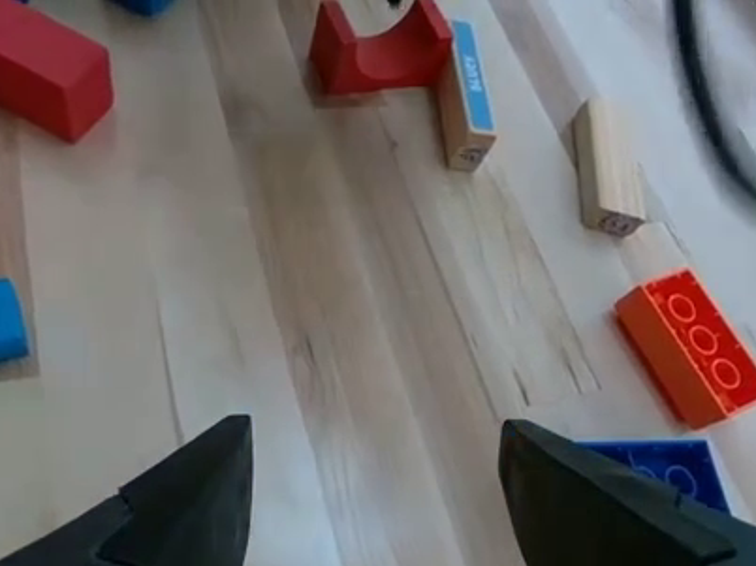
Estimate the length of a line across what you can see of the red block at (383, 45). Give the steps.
True size ~ 6.7 cm
Endpoints: (310, 48), (449, 43)
Apparent size = sqrt((449 - 310)**2 + (48 - 43)**2) = 139 px
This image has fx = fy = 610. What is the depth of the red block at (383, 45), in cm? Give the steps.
Depth = focal length * true size / apparent size = 610 * 6.7 / 139 = 29.4 cm
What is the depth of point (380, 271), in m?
0.26
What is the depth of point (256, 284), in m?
0.24
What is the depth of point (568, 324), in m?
0.27
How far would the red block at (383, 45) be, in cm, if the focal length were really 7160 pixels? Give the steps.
Depth = focal length * true size / apparent size = 7160 * 6.7 / 139 = 345.1 cm
